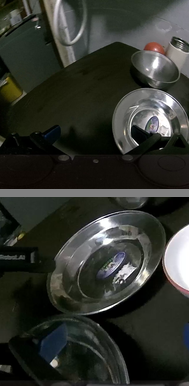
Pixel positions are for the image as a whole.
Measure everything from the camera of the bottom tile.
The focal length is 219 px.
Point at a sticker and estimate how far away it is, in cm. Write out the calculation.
Pixel: (111, 266)
Opposite edges: (98, 278), (124, 252)
Span in pixels = √((124 - 98)² + (278 - 252)²) = 37 px
Actual span ≈ 4.5 cm
Distance = focal length · actual span / span in pixels = 219 · 4.5 / 37 = 26.6 cm
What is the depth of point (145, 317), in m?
0.205
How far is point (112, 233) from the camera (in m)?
0.283
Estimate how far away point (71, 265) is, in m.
0.281
